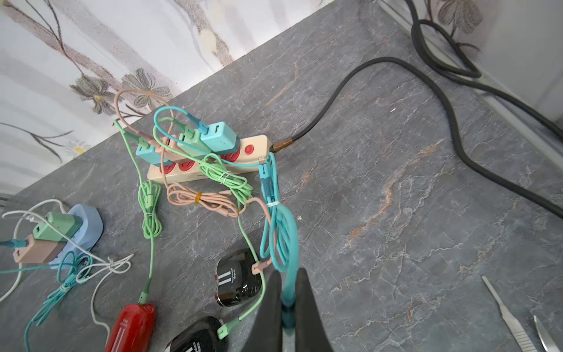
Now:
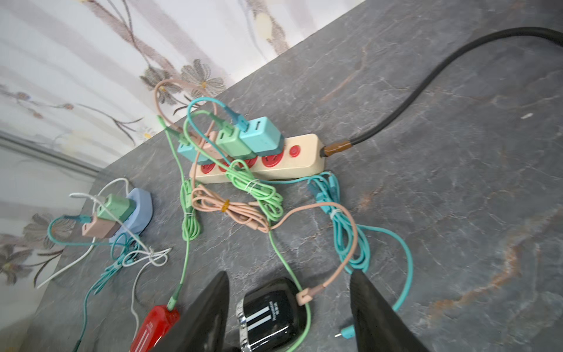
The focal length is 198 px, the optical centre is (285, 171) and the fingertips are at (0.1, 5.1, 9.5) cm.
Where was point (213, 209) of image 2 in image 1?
[187, 202]
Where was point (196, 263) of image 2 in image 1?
[165, 259]
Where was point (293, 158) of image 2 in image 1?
[248, 155]
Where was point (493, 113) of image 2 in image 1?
[376, 109]
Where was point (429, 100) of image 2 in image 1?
[341, 102]
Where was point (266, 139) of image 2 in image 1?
[225, 140]
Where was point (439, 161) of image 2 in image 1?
[349, 143]
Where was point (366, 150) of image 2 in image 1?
[303, 140]
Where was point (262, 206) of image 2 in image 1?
[235, 193]
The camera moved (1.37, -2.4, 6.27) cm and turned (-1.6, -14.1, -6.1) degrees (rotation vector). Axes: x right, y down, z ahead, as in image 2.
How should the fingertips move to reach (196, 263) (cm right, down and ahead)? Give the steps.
Match in image 1: (165, 259)
Lens distortion: small
Corrected for the turn = (165, 259) rotated by (1.6, 14.1, 6.1) degrees = (218, 234)
Shift in y = 234 - 263 = -29 px
Pixels from centre = 234 - 171 = 63 px
Depth = (focal length · move down - pixels from centre · move ahead) / shift = (198 · (-2.4) - 63 · 6.27) / (-29) = (-475.2 - 395.01) / (-29) = -870.21 / (-29) = 30.0 cm
Right of the camera ≈ -13.6 cm
Down from the camera ≈ 13.1 cm
From the fingertips = (right, down, depth) - fingertips = (-13.6, 13.1, 30.0) - (0.1, 5.1, 9.5) = (-13.7, 8.0, 20.5) cm
Between the fingers? no
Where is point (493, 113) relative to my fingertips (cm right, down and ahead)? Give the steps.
Match in image 1: (376, 109)
Lens distortion: small
Corrected for the turn = (376, 109) rotated by (1.6, 14.1, 6.1) degrees = (453, 106)
Shift in x = 453 - 493 = -40 px
Pixels from centre = 453 - 285 = 168 px
Depth = (focal length · move right - pixels from centre · move ahead) / shift = (198 · 1.37 - 168 · 6.27) / (-40) = (271.26 - 1053.36) / (-40) = -782.1 / (-40) = 19.6 cm
Right of the camera ≈ 20.6 cm
Down from the camera ≈ -5.2 cm
From the fingertips = (right, down, depth) - fingertips = (20.6, -5.2, 19.6) - (0.1, 5.1, 9.5) = (20.5, -10.3, 10.1) cm
Between the fingers? no
